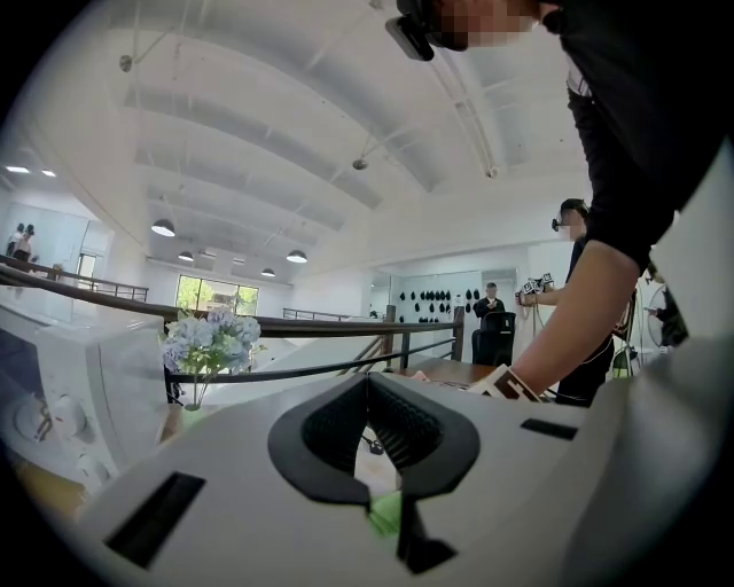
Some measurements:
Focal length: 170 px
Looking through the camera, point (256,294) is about 5.49 meters away.
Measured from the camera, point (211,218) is 3.59 meters away.
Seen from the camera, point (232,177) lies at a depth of 2.73 meters.
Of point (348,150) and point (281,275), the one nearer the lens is point (348,150).
